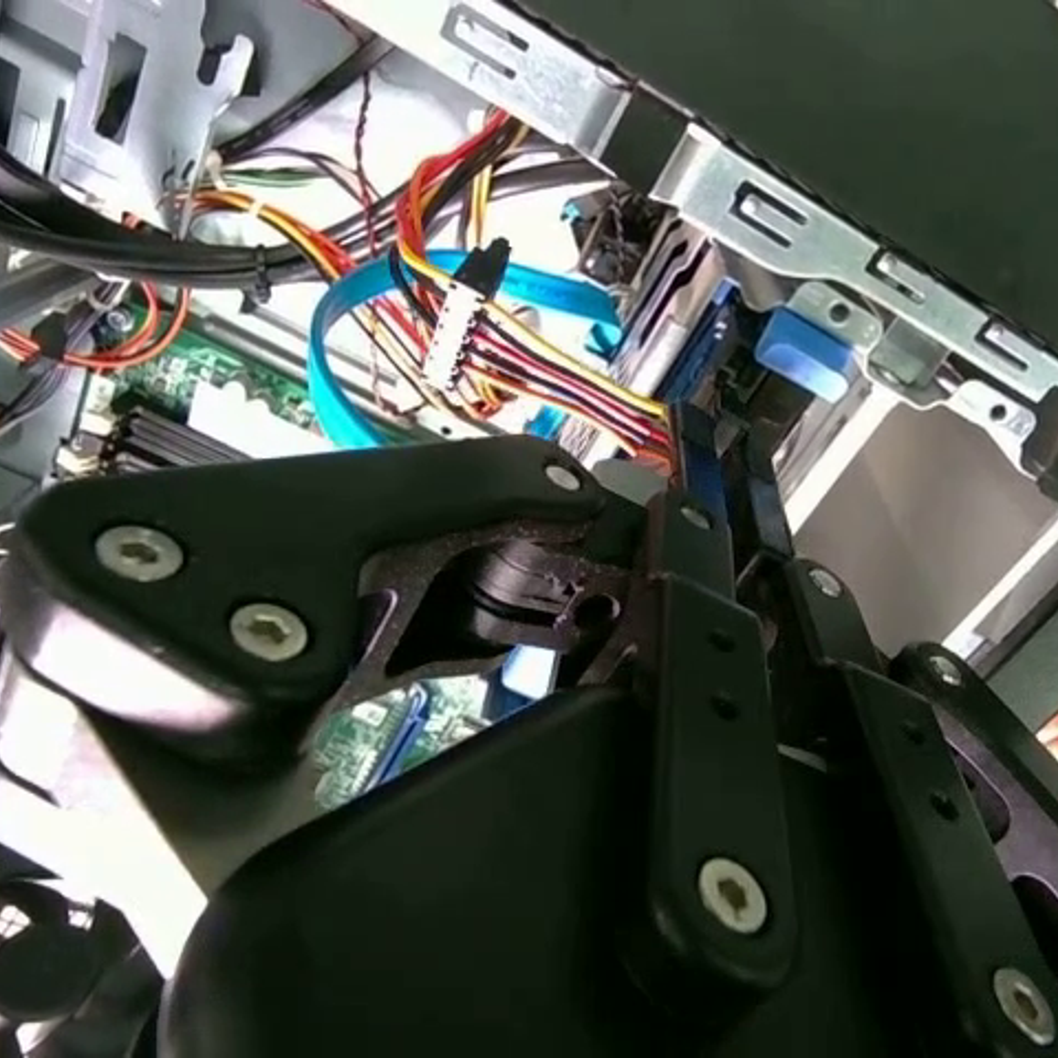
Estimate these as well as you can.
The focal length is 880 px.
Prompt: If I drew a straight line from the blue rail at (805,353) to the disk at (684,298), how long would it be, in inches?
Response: 1.4 inches.

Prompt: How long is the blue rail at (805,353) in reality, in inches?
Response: 0.7 inches.

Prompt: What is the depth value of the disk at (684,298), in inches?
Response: 7.0 inches.

